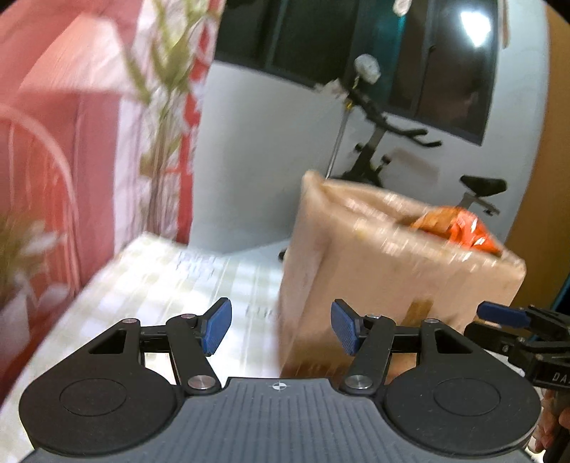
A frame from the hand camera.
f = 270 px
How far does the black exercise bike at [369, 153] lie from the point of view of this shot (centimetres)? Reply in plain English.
Relative to the camera, the black exercise bike at [369, 153] sits at a depth of 126.2 cm.

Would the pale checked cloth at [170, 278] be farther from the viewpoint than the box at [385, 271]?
Yes

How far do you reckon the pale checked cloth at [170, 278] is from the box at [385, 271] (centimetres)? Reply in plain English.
The segment joining the pale checked cloth at [170, 278] and the box at [385, 271] has a length of 35.5 cm.

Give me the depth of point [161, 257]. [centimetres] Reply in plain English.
The estimated depth of point [161, 257] from the camera is 48.0 cm.

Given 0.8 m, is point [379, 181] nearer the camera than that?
No

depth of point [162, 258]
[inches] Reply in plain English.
Measured from the camera, point [162, 258] is 18.8 in away.

